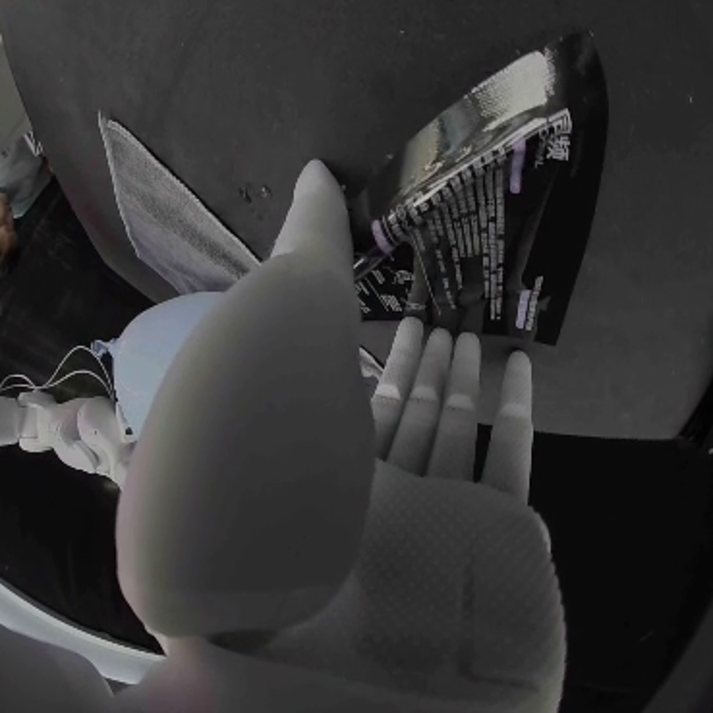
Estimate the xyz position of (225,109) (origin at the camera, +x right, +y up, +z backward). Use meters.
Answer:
(-0.060, 0.093, -0.089)

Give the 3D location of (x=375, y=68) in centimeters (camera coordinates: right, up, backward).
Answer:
(0.9, 7.6, -6.5)

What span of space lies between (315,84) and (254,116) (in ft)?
0.118

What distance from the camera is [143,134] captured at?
0.107m

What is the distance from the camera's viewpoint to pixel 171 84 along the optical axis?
78 mm

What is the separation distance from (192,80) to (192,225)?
0.118m

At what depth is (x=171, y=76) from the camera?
0.245 feet

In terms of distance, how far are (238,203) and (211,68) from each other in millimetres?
75

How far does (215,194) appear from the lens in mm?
141

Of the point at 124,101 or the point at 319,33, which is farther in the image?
the point at 124,101

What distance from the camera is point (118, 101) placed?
0.085 metres

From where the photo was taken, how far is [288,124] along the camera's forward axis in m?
0.092

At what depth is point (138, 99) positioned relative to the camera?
0.085 meters

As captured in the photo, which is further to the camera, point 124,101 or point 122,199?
point 122,199

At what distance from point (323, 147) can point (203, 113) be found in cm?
6.7

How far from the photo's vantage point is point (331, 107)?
81 millimetres

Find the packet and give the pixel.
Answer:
(485,196)

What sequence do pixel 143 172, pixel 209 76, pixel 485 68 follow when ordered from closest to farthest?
pixel 485 68
pixel 209 76
pixel 143 172
